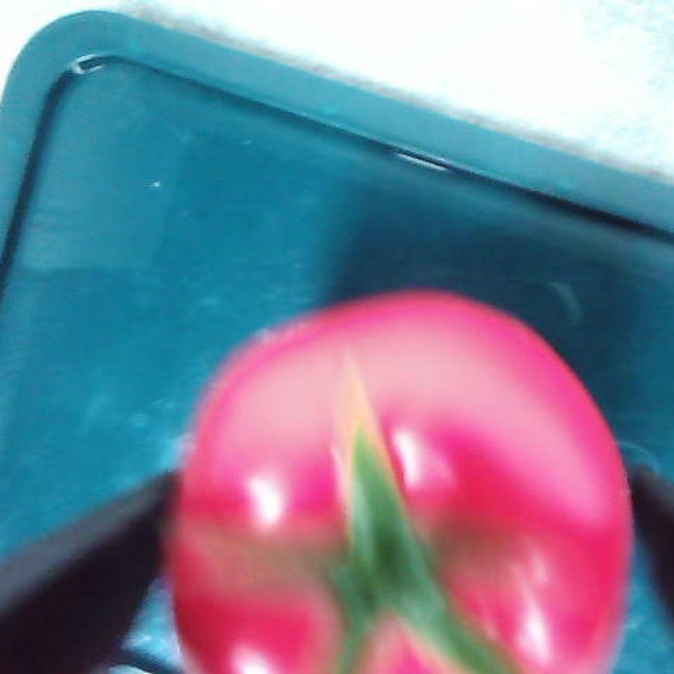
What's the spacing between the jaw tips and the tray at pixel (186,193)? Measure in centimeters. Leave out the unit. 8.8
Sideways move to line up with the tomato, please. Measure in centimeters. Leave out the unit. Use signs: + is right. -0.1
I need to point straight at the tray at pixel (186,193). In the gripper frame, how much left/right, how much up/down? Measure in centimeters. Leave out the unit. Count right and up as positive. -5.3, 4.9
